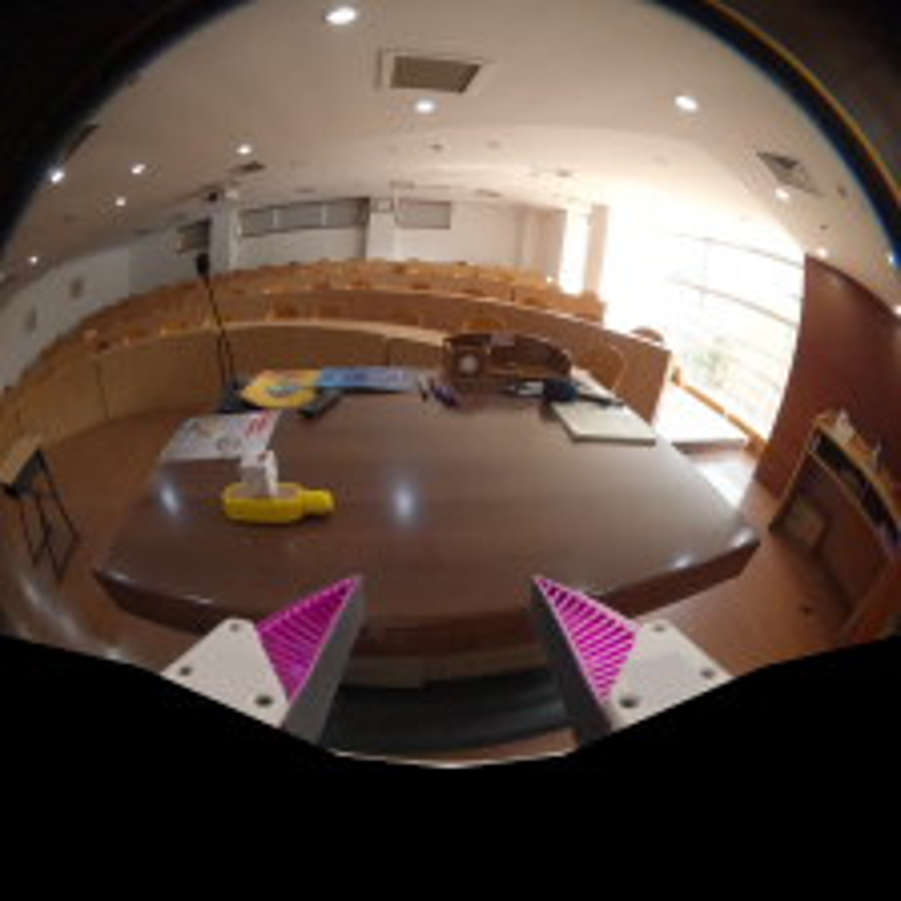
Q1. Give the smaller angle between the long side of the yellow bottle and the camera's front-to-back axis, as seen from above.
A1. approximately 77°

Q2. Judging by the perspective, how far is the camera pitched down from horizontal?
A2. approximately 31°

